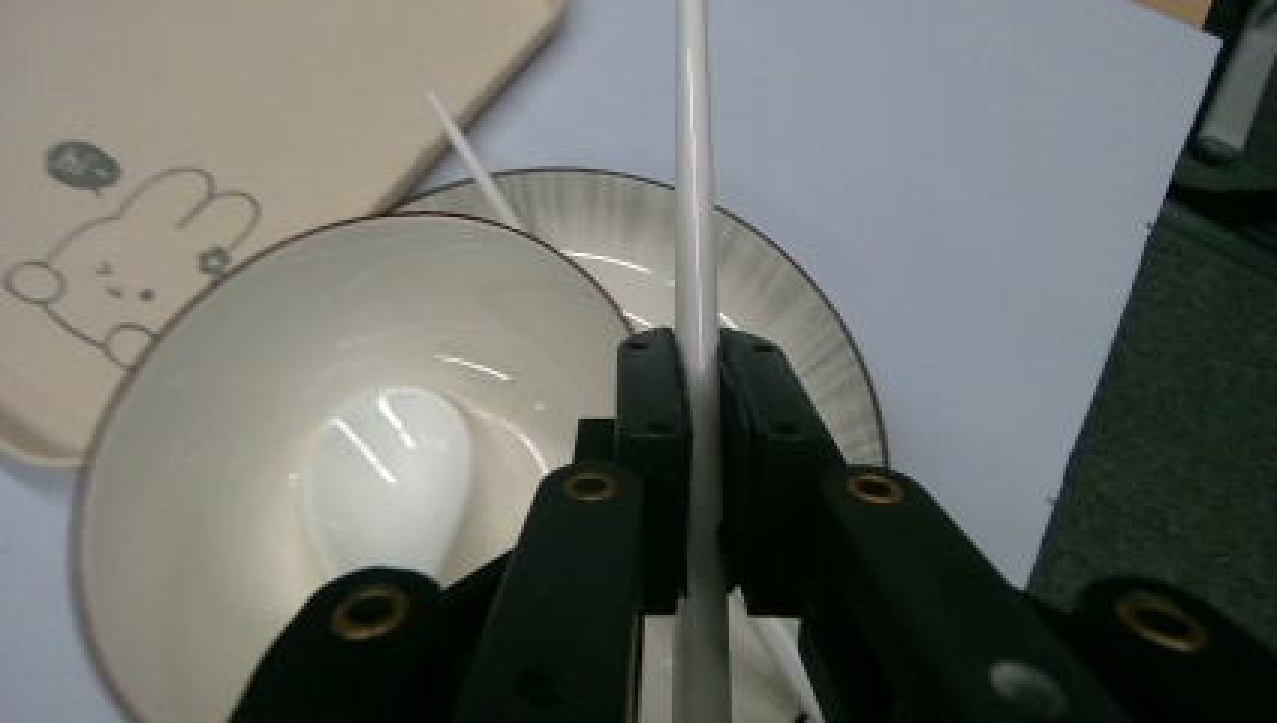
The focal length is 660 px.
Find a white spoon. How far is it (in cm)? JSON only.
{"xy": [390, 468], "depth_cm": 19.2}
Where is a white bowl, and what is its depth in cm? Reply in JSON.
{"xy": [227, 363], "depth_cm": 15.1}
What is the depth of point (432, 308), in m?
0.169
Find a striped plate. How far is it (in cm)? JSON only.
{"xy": [814, 317], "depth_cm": 19.1}
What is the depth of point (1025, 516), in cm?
20.0
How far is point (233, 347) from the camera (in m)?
0.151
